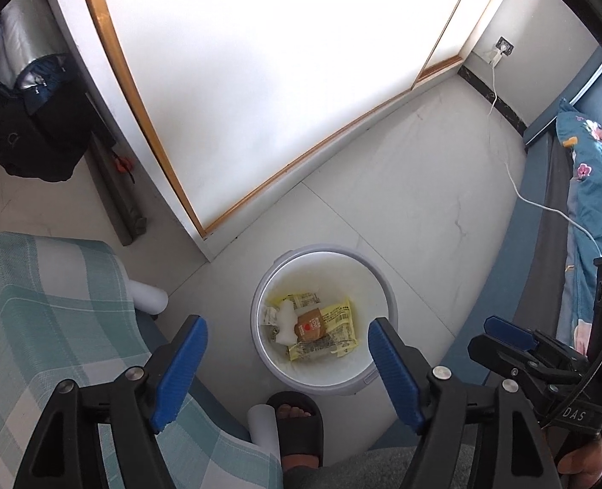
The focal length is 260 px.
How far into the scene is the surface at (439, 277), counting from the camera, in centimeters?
around 62.1 cm

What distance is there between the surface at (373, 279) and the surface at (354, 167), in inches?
around 16.7 in

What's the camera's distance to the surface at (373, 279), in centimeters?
around 36.0 cm

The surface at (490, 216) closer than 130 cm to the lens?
yes

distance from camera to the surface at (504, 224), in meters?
around 0.731 m

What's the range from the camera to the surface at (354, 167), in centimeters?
around 69.2 cm

